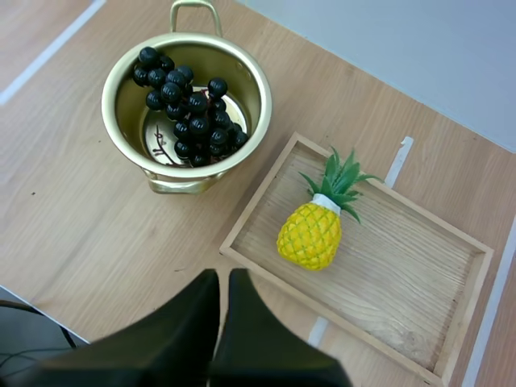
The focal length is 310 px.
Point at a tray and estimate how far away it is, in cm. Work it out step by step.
Position in the image: (403, 275)
Opposite edges: (330, 320), (406, 199)
Size in pixels = √((406 − 330)² + (320 − 199)²) = 143 px
True size ≈ 16.0 cm
Depth = focal length × true size ÷ size in pixels = 310 × 16.0 ÷ 143 = 34.7 cm
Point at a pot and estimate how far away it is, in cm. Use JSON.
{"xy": [123, 113], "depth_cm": 32.8}
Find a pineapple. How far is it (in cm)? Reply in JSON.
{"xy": [310, 234], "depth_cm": 28.9}
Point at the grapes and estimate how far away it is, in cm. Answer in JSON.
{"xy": [184, 106], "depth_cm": 31.6}
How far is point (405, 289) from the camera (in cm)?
34.3
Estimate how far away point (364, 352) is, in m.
0.328
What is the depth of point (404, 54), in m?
0.442
